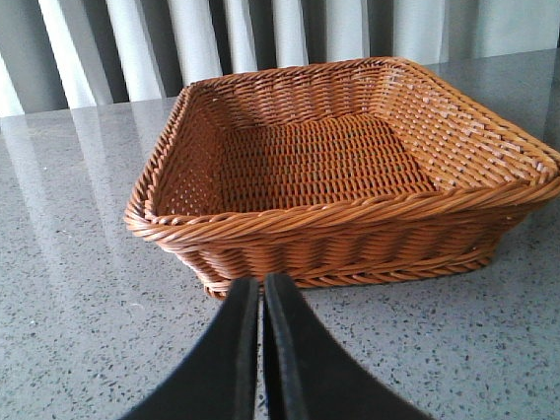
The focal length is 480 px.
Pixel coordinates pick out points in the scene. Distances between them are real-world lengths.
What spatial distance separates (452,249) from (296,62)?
1.726 feet

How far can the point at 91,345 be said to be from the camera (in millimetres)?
276

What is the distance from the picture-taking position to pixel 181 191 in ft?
1.093

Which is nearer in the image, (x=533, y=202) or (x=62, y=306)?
(x=533, y=202)

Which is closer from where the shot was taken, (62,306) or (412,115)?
(62,306)

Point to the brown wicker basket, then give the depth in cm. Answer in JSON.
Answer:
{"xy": [350, 220], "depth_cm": 24.0}

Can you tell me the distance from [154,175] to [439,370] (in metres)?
0.199

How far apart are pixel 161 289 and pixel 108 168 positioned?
9.49 inches

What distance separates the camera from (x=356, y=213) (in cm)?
24.0

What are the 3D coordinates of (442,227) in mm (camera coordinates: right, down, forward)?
(86, 9, 260)

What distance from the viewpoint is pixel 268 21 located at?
2.405 feet

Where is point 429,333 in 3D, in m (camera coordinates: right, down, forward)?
(0.077, 0.064, 0.256)

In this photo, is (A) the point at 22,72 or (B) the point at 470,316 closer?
(B) the point at 470,316

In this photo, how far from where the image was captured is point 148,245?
36.2cm

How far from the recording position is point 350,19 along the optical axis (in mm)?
707

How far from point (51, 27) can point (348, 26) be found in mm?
431

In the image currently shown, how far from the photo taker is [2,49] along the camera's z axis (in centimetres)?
69.0

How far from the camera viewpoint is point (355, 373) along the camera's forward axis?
73mm
